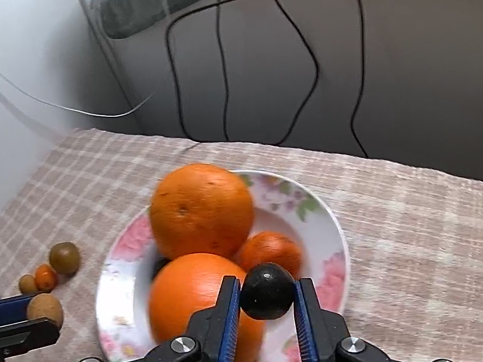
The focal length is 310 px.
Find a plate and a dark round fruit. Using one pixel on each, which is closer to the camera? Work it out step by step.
Plate: at (326, 239), depth ~ 19.2 cm
Dark round fruit: at (267, 291), depth ~ 11.4 cm
Depths: 11.4 < 19.2
Answer: dark round fruit
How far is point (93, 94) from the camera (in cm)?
51.3
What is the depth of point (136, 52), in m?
0.466
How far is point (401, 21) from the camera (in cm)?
26.0
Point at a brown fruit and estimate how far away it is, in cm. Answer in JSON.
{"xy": [45, 311], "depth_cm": 14.8}
